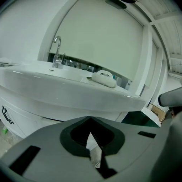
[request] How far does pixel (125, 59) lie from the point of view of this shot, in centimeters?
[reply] 74.7 centimeters
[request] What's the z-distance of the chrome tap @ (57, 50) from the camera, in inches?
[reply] 13.9 inches
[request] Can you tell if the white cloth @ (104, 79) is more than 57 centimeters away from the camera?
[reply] no
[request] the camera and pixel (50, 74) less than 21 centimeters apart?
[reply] no
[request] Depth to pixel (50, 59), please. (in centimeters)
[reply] 60.4 centimeters
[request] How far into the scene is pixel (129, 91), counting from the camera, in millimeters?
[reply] 1015 millimeters
